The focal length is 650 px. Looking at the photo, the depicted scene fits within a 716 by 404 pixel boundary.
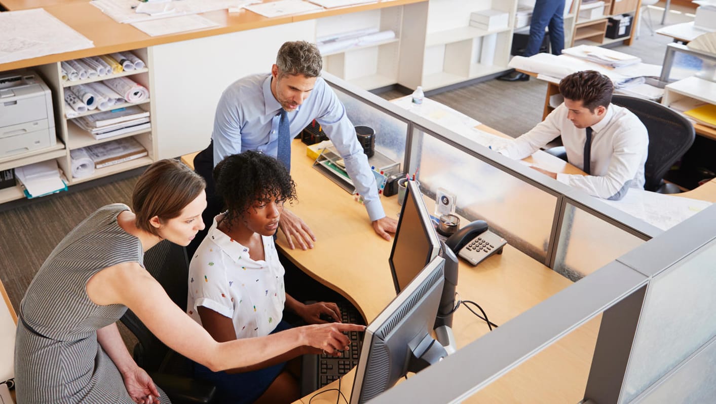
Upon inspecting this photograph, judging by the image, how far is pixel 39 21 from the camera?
12.7 feet

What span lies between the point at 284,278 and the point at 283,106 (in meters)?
0.68

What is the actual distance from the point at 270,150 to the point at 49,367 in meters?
1.26

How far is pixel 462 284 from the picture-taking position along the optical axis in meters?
2.19

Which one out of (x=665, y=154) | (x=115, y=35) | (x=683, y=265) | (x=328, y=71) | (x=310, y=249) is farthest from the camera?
(x=328, y=71)

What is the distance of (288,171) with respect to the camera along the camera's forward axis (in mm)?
2211

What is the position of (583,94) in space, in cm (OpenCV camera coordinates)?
(102, -49, 291)

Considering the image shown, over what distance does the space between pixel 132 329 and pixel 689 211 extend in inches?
88.9

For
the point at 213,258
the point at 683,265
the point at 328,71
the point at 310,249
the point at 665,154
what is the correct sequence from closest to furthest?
1. the point at 683,265
2. the point at 213,258
3. the point at 310,249
4. the point at 665,154
5. the point at 328,71

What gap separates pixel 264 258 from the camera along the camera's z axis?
2.06 m

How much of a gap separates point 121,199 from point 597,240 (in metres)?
2.79

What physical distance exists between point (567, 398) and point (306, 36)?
10.9 ft

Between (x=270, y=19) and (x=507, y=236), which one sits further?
(x=270, y=19)

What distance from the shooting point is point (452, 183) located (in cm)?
254

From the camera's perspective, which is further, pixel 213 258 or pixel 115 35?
pixel 115 35

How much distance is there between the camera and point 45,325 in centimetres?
158

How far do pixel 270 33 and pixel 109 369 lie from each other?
2915 millimetres

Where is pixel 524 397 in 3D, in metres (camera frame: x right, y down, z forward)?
(0.45, 0.53, 1.76)

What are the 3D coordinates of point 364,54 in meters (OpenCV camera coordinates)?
(0.05, -1.23, 5.40)

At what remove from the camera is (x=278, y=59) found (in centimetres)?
229

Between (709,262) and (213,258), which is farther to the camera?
(213,258)

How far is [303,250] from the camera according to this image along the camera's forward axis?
237cm

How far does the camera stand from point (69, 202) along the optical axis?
149 inches
